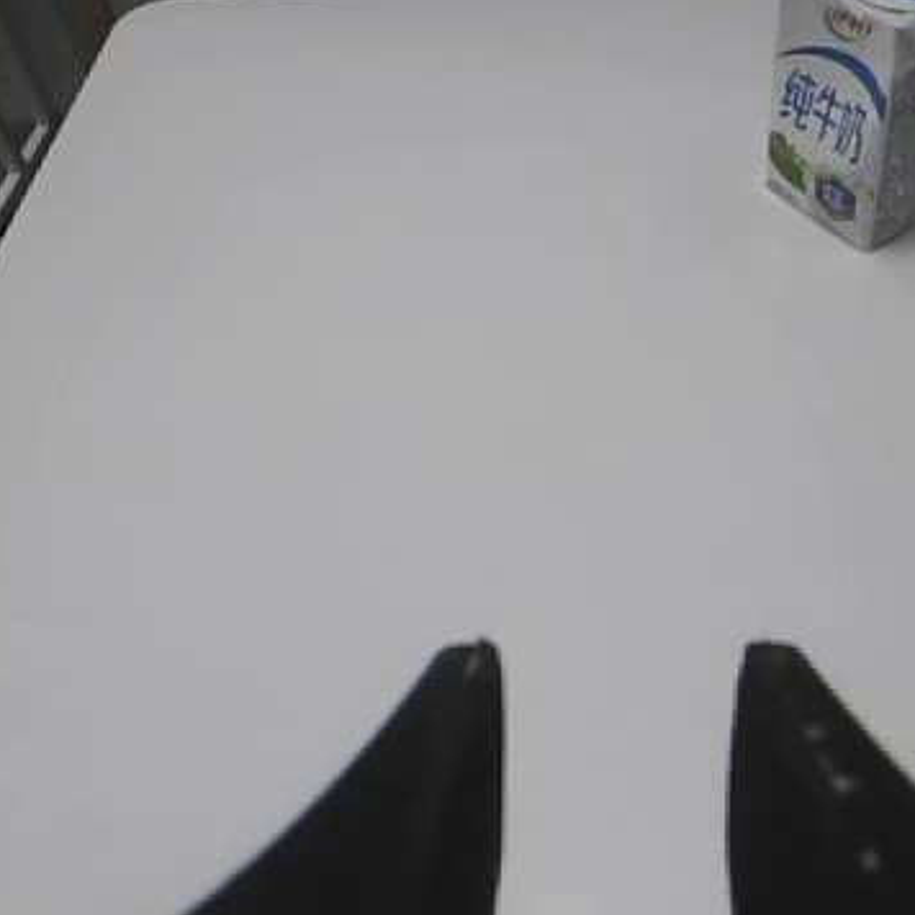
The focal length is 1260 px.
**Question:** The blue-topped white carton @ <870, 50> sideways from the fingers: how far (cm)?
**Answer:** Something like 9.6 centimeters to the right.

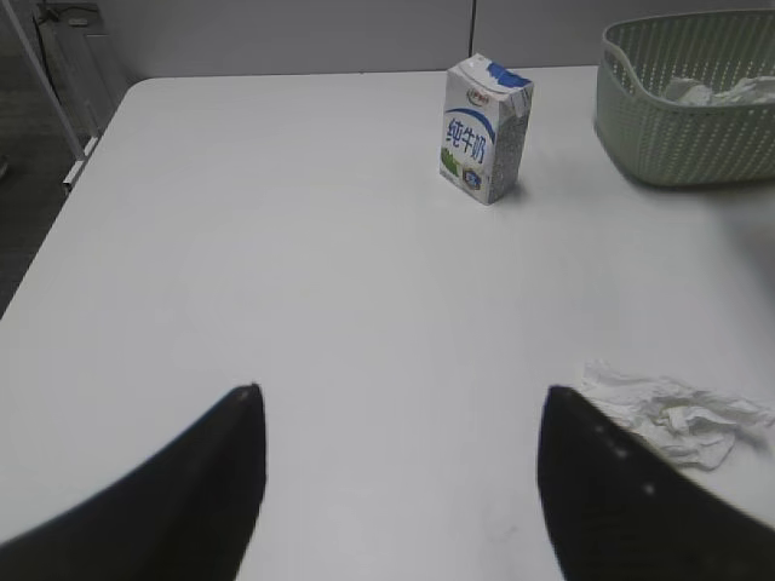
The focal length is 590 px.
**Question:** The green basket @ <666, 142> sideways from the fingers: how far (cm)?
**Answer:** Something like 21.9 centimeters to the right.

